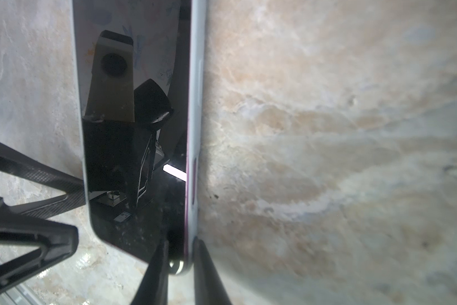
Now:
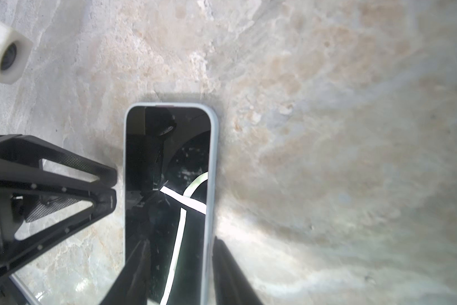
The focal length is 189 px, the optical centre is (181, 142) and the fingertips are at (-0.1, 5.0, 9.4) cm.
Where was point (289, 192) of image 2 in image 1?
[318, 49]
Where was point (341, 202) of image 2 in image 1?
[414, 42]
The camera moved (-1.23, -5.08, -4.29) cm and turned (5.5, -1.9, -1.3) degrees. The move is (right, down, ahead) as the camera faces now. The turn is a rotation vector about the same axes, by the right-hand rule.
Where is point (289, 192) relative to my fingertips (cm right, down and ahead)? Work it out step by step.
Match in image 1: (318, 49)
Lens distortion: small
Without the rotation = (318, 49) rotated by (-5.5, 1.9, 1.3) degrees = (324, 72)
Disparity in y = 72 - 192 = -120 px
Pixels from centre = 72 - 142 = -70 px
Depth = (focal length * move down - pixels from centre * move ahead) / disparity = (189 * (-5.08) - (-70) * (-4.29)) / (-120) = (-960.12 - 300.3) / (-120) = -1260.42 / (-120) = 10.5 cm
Right of the camera ≈ 6.1 cm
Down from the camera ≈ 2.6 cm
Offset = (right, down, depth) - fingertips = (6.1, 2.6, 10.5) - (-0.1, 5.0, 9.4) = (6.2, -2.4, 1.1) cm
Between the fingers? no
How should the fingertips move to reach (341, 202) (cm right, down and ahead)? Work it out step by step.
Match in image 1: (414, 42)
Lens distortion: small
Without the rotation = (414, 42) rotated by (-5.5, 1.9, 1.3) degrees = (422, 66)
Disparity in y = 66 - 202 = -136 px
Pixels from centre = 66 - 142 = -76 px
Depth = (focal length * move down - pixels from centre * move ahead) / disparity = (189 * (-5.08) - (-76) * (-4.29)) / (-136) = (-960.12 - 326.04) / (-136) = -1286.16 / (-136) = 9.5 cm
Right of the camera ≈ 8.1 cm
Down from the camera ≈ 2.8 cm
Offset = (right, down, depth) - fingertips = (8.1, 2.8, 9.5) - (-0.1, 5.0, 9.4) = (8.2, -2.2, 0.1) cm
Between the fingers? no
